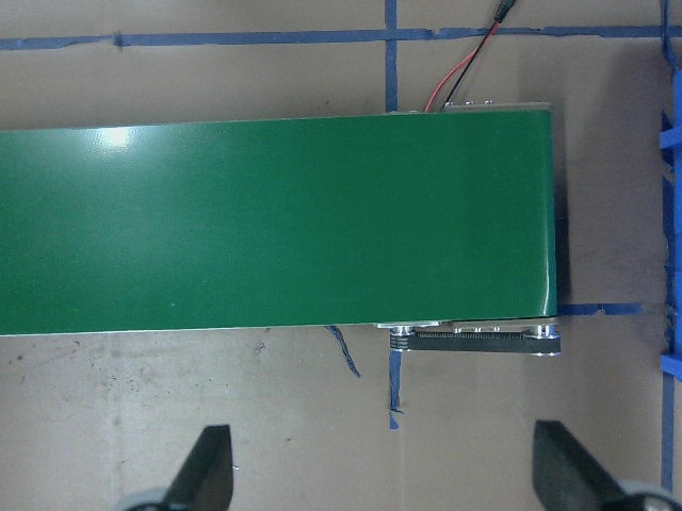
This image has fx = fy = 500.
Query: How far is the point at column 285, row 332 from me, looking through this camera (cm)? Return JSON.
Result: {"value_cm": 43.3}
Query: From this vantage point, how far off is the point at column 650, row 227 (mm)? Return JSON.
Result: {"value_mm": 427}
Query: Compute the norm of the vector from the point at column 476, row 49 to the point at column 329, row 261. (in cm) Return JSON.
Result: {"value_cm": 22.4}
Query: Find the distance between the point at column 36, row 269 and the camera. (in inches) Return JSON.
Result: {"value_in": 14.2}
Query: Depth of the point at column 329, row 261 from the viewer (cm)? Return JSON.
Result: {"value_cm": 35.9}
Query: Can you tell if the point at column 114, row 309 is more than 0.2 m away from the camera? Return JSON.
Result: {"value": true}
